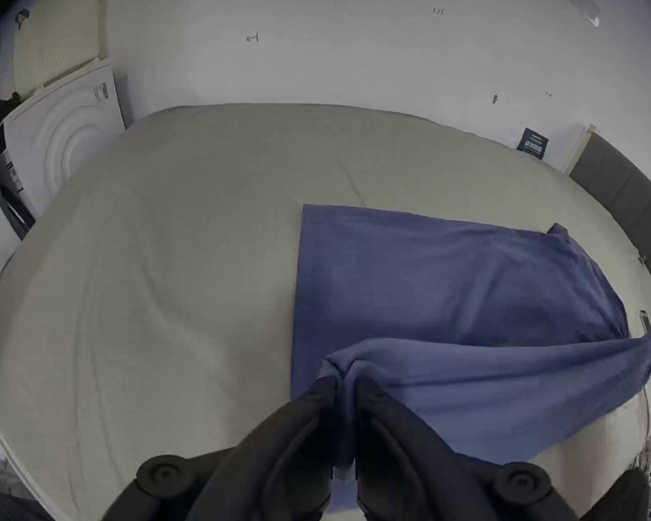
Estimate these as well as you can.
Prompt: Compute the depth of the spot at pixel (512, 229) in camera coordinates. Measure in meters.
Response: 0.328m

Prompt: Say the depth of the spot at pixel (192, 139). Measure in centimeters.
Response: 50.2cm

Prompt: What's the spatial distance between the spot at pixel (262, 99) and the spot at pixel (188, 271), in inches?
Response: 34.0in

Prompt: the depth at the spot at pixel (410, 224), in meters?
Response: 0.321m

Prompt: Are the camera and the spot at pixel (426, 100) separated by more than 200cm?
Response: no

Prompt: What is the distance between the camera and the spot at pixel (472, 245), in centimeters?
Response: 29.8cm

